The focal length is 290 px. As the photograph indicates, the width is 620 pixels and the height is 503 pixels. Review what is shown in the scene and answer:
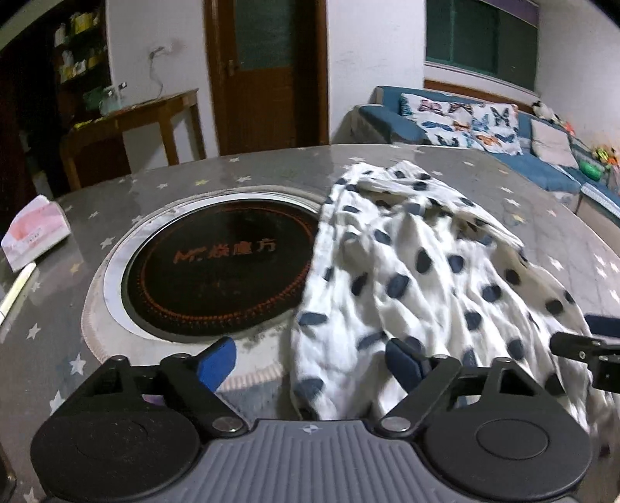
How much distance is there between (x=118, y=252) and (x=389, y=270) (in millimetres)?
306

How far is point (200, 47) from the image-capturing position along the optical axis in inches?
55.49

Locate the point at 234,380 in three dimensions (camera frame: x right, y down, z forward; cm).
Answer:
(-5.0, 6.9, 17.7)

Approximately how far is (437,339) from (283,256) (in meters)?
0.168

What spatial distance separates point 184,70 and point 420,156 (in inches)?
74.93

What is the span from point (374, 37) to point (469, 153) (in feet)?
5.610

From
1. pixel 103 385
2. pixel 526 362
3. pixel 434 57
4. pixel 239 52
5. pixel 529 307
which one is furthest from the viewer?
pixel 434 57

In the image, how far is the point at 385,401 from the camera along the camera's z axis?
0.137 metres

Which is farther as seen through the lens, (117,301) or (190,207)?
(190,207)

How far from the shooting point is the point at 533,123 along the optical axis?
175.8 centimetres

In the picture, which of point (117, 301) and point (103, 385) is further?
point (117, 301)

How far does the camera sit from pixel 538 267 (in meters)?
0.212

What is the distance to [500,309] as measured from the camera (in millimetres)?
203

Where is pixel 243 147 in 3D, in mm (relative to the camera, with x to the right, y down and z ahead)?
(-550, -1036, 2141)

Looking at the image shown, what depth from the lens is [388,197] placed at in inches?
12.82

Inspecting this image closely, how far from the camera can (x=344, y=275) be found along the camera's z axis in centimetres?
24.1

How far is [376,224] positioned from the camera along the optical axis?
0.853 feet
